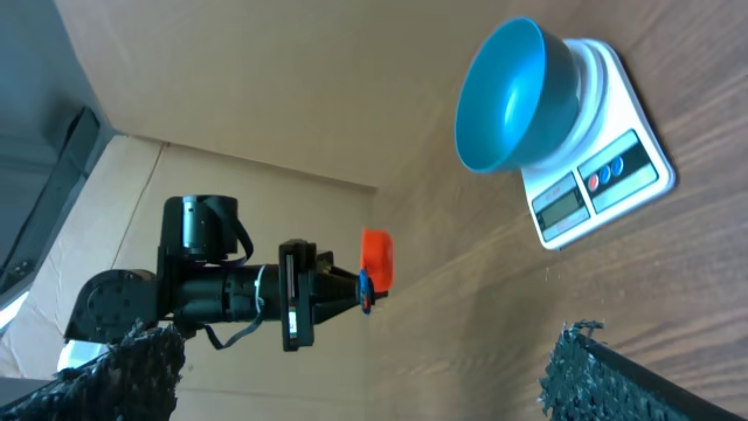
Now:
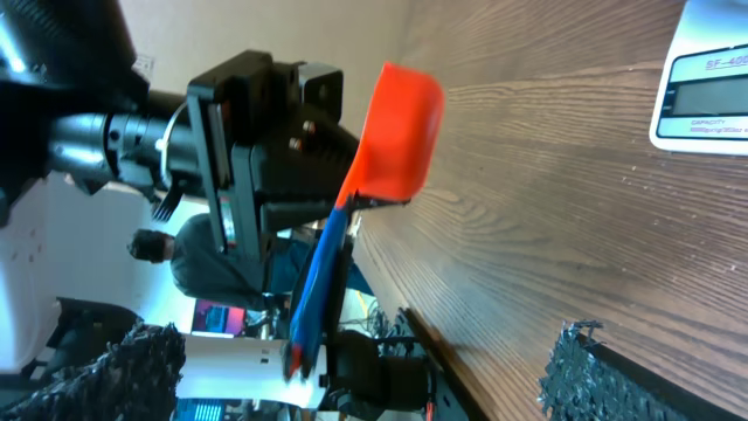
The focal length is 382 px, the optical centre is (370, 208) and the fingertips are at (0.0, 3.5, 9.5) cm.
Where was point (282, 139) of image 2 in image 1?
[318, 271]
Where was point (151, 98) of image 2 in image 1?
[246, 267]
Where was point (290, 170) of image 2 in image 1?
[326, 282]
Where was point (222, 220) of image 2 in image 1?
[289, 323]
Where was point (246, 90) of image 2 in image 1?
[300, 250]
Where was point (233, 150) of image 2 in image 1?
[298, 276]
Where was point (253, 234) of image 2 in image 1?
[307, 326]
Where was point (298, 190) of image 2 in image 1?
[331, 293]
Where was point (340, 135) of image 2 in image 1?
[341, 270]
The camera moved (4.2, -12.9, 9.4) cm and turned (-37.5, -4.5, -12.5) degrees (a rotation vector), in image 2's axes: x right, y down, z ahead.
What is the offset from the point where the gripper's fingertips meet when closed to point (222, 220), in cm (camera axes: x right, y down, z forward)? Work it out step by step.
Same point in image 1: (289, 323)
Lens distortion: small
Without the rotation = (289, 323) rotated by (37.5, 4.5, 12.5) degrees = (324, 47)
Shift in y = 47 − 220 = -173 px
Pixels from centre = 47 − 208 = -161 px
Depth = (focal length × move down − pixels from centre × move ahead) ÷ shift = (382 × (-12.9) − (-161) × 9.4) ÷ (-173) = (-4927.8 − (-1513.4)) ÷ (-173) = -3414.4 ÷ (-173) = 19.7 cm
Right of the camera = (x − centre x) × depth ÷ focal length = (222 − 370) × 19.7 ÷ 382 = -7.6 cm
Down from the camera = (y − centre y) × depth ÷ focal length = (220 − 208) × 19.7 ÷ 382 = 0.6 cm
From the fingertips = (right, down, depth) − fingertips = (-7.6, 0.6, 19.7) − (0.0, 3.5, 9.5) = (-7.6, -2.9, 10.2) cm
Is that point where the fingertips would close? no
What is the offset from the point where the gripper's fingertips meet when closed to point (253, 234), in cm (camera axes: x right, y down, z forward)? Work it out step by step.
Same point in image 1: (307, 326)
Lens distortion: small
Without the rotation = (307, 326) rotated by (37.5, 4.5, 12.5) degrees = (341, 55)
Shift in y = 55 − 234 = -179 px
Pixels from centre = 55 − 208 = -153 px
Depth = (focal length × move down − pixels from centre × move ahead) ÷ shift = (382 × (-12.9) − (-153) × 9.4) ÷ (-179) = (-4927.8 − (-1438.2)) ÷ (-179) = -3489.6 ÷ (-179) = 19.5 cm
Right of the camera = (x − centre x) × depth ÷ focal length = (253 − 370) × 19.5 ÷ 382 = -6.0 cm
Down from the camera = (y − centre y) × depth ÷ focal length = (234 − 208) × 19.5 ÷ 382 = 1.3 cm
From the fingertips = (right, down, depth) − fingertips = (-6.0, 1.3, 19.5) − (0.0, 3.5, 9.5) = (-6.0, -2.2, 10.0) cm
Is that point where the fingertips would close? no
